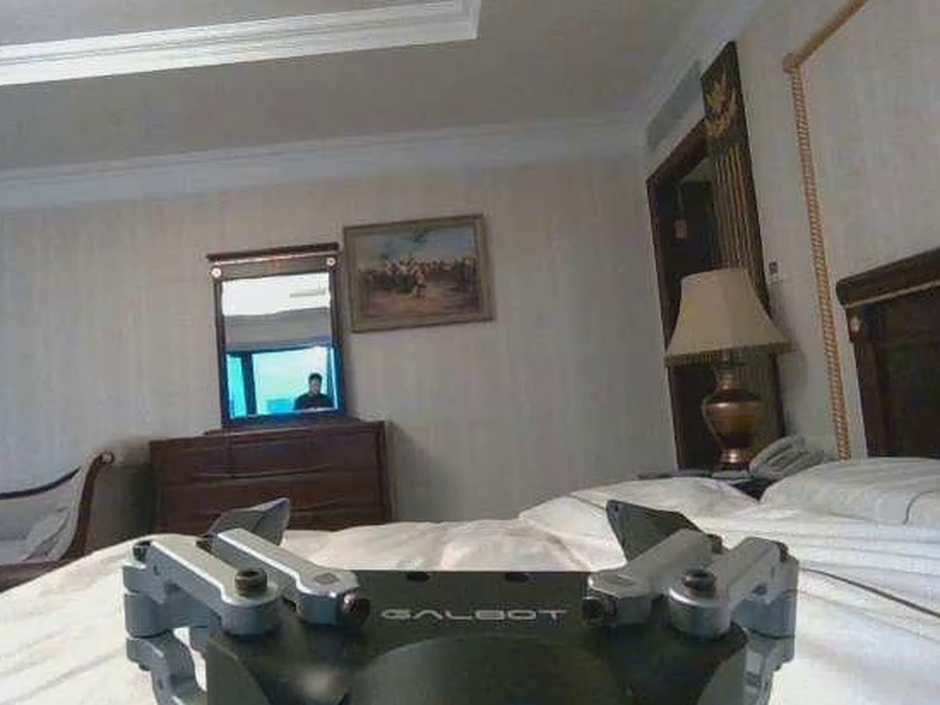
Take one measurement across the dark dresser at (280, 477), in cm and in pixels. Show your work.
Real span ≈ 112.3 cm
Edges: (157, 487), (387, 470)
Apparent span = √((387 − 157)² + (487 − 470)²) = 231 px
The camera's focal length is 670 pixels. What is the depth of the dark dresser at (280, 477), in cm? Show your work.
Depth = focal length × real span ÷ apparent span = 670 × 112.3 ÷ 231 = 325.7 cm
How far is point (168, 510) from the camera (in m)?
3.23
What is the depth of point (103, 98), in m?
3.13
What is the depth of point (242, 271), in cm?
376.0
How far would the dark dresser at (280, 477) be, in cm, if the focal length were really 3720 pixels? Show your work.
Depth = focal length × real span ÷ apparent span = 3720 × 112.3 ÷ 231 = 1808.5 cm
